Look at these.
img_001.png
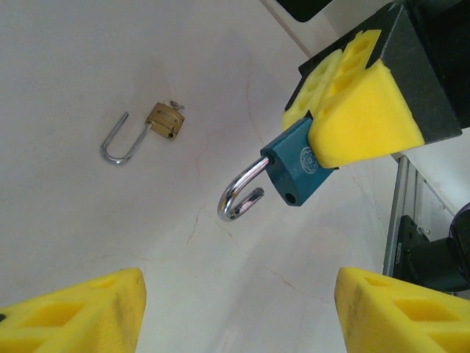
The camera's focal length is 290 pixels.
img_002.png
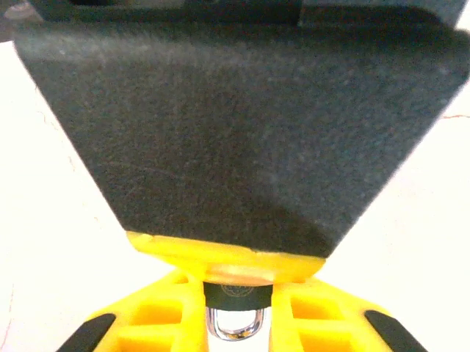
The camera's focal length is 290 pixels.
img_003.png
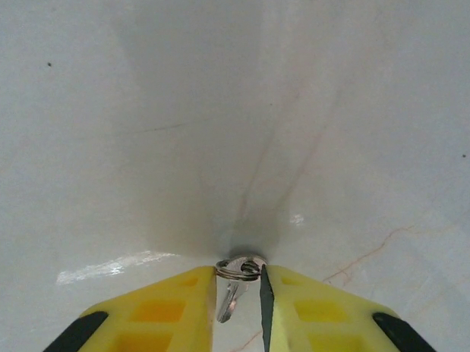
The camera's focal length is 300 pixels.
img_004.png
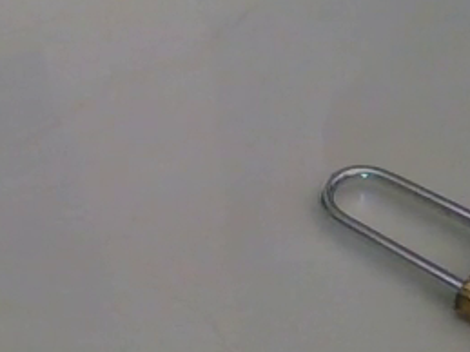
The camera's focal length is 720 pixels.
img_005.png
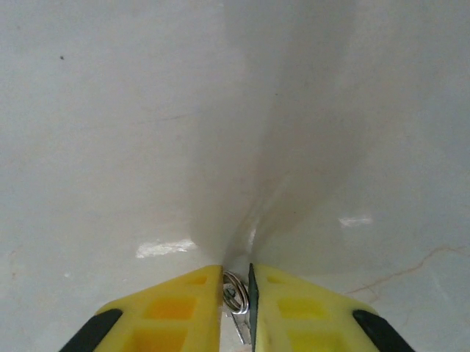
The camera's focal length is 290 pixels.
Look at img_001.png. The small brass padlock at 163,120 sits two hundred sixty-one millimetres from the camera.
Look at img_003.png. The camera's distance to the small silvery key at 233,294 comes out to one hundred six millimetres.
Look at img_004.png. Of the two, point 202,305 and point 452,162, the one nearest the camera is point 202,305.
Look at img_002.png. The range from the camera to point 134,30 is thirty-six millimetres.
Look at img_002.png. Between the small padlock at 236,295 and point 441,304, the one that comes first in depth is the small padlock at 236,295.
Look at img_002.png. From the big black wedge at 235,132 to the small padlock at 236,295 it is fifty-seven millimetres.
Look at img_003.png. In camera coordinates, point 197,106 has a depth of seventy-nine millimetres.
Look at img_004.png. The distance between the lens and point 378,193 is two hundred sixteen millimetres.
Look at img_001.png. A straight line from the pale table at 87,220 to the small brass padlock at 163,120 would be one hundred ten millimetres long.
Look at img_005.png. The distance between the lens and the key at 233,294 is one hundred millimetres.
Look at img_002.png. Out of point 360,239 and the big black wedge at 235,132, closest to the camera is the big black wedge at 235,132.
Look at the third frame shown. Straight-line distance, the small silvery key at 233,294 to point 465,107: ninety-five millimetres.
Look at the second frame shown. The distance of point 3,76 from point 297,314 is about three hundred eighty-six millimetres.
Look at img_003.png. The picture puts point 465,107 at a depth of eighty-eight millimetres.
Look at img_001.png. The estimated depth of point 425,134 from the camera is one hundred seven millimetres.
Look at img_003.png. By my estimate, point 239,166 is eighty-eight millimetres from the camera.
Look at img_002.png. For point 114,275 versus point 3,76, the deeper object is point 3,76.
